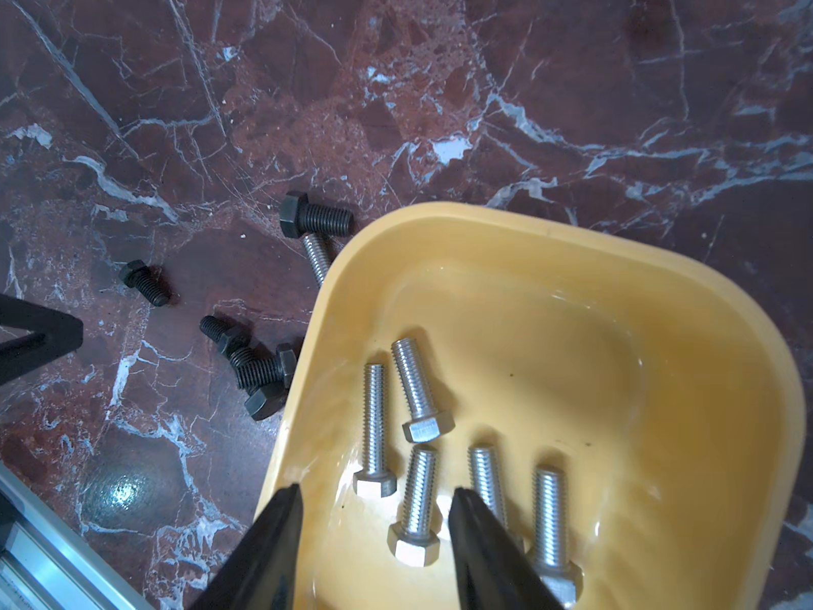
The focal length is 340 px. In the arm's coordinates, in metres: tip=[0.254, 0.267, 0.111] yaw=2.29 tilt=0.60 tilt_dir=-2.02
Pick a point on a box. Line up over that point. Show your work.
Box: at (689, 316)
Going straight down, the gripper lands at: (414, 430)
Error right in the image: about 0.105 m
Error up in the image: about 0.050 m
Image right, in the arm's axes = (cos(yaw), sin(yaw)) = (cos(2.29), sin(2.29)) = (-0.659, 0.752)
Image up, in the arm's axes = (-sin(yaw), cos(yaw)) = (-0.752, -0.659)
Move = error right * image right + error up * image up = 0.105 * (-0.659, 0.752) + 0.050 * (-0.752, -0.659) = (-0.107, 0.046) m
Target = tip + move = (0.254, 0.267) + (-0.107, 0.046) = (0.147, 0.313) m
Length of the move = sqrt((-0.107)^2 + 0.046^2) = 0.116 m
Lined up before the move (within 0.02 m)? 0.116 >= 0.02, so no
